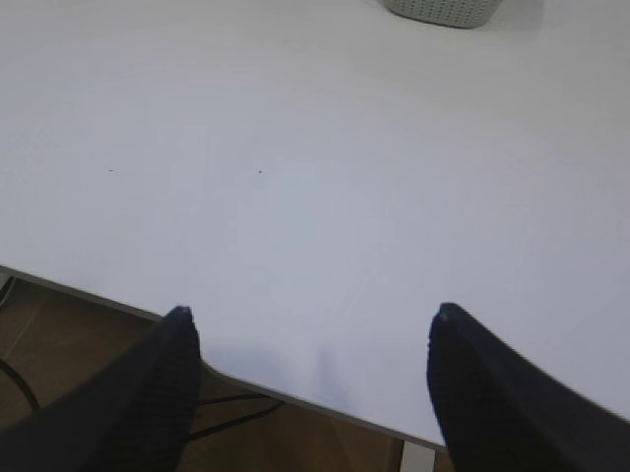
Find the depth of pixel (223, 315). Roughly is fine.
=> 34 centimeters.
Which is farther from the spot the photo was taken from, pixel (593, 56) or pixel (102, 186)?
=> Pixel (593, 56).
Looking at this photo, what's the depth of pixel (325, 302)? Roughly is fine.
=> 35 centimeters.
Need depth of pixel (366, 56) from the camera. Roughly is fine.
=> 51 centimeters.
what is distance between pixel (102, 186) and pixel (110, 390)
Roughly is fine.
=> 35 centimeters.
